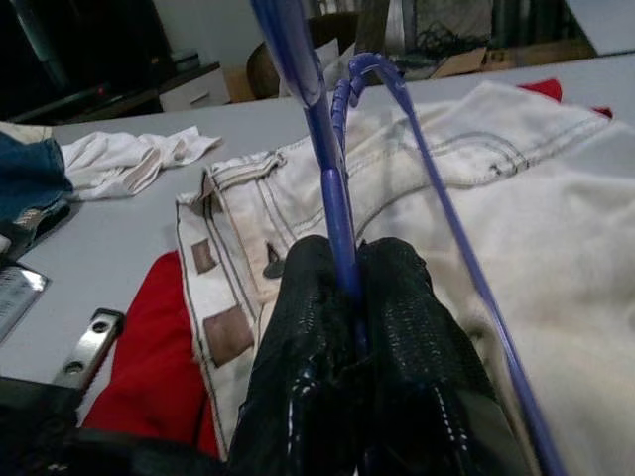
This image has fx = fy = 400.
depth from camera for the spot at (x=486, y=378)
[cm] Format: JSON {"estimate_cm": 6}
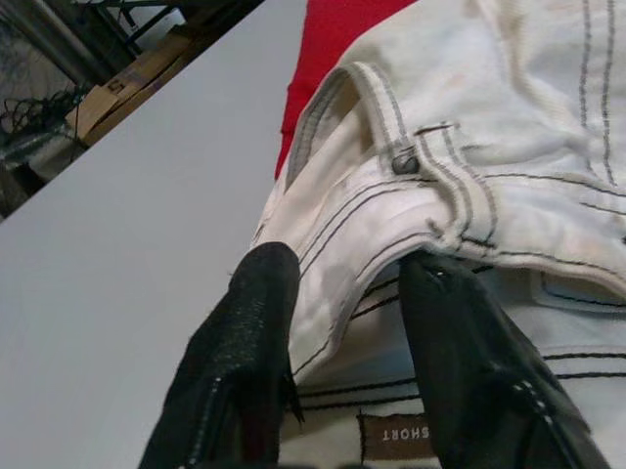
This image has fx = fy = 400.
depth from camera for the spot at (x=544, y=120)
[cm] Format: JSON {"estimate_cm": 13}
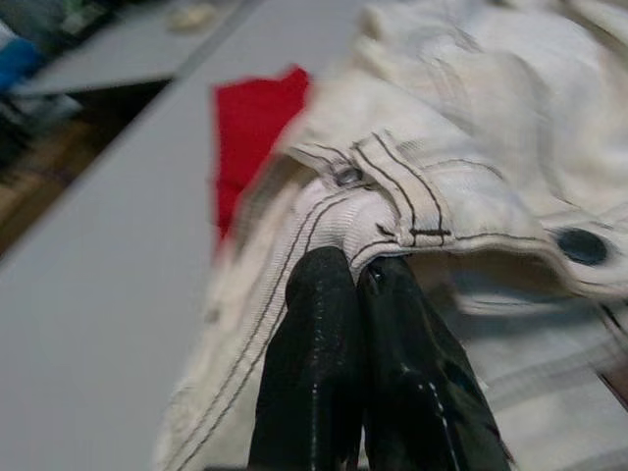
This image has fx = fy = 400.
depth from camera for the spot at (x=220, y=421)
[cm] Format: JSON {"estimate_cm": 11}
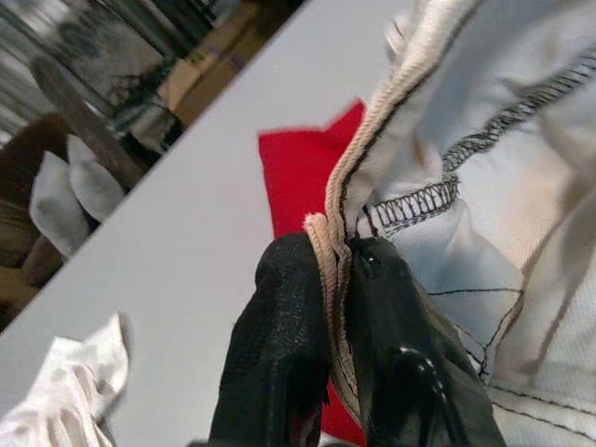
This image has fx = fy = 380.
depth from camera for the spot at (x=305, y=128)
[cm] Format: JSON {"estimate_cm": 37}
